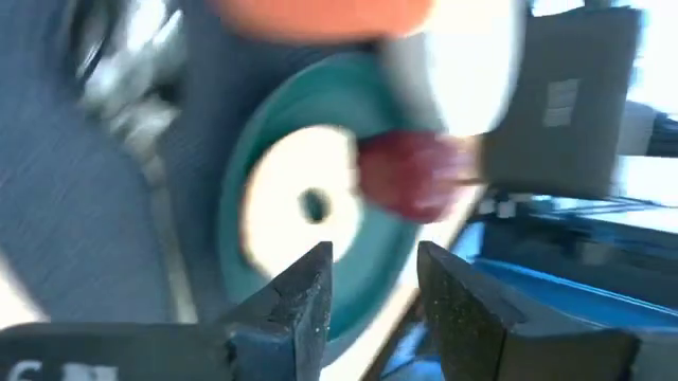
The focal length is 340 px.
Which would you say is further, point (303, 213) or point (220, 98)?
point (303, 213)

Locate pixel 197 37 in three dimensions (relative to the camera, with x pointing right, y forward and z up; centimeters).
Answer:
(-7.0, 16.5, 7.6)

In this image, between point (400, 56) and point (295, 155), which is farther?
point (400, 56)

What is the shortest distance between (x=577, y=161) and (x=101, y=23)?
0.494 meters

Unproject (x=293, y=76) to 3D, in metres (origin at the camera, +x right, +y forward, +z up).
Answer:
(-0.027, 0.192, 0.066)

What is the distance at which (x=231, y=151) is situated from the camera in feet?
0.610

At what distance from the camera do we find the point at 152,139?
0.155m

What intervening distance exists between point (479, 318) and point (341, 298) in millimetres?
216

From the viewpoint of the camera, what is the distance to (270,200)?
19.2 centimetres

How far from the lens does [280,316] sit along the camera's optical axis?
0.060 m

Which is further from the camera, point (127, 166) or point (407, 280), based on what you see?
point (407, 280)

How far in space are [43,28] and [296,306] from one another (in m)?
0.140

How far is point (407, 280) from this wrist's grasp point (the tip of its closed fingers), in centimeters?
31.2

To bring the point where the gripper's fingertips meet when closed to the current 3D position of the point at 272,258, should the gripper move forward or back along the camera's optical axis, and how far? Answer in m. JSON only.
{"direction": "forward", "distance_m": 0.090}

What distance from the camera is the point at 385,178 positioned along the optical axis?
23.4 cm

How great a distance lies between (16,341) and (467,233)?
552mm

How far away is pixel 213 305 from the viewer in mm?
186

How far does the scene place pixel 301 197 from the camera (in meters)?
0.214

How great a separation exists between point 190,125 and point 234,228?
0.055m

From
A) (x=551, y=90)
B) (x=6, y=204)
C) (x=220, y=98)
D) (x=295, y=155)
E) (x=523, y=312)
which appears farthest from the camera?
(x=551, y=90)

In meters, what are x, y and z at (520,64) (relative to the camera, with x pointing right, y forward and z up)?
(0.243, 0.463, 0.177)

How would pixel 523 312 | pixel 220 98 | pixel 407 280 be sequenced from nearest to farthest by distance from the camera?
1. pixel 523 312
2. pixel 220 98
3. pixel 407 280

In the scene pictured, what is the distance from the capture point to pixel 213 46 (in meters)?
0.171

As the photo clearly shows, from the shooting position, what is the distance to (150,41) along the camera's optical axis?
149mm

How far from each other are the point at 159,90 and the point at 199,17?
0.138 ft

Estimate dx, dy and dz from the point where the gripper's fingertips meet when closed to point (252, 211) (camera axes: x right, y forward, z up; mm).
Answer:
(-58, 73, 10)

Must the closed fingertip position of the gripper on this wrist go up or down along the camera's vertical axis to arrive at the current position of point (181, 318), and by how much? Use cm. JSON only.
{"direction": "down", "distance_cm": 4.5}
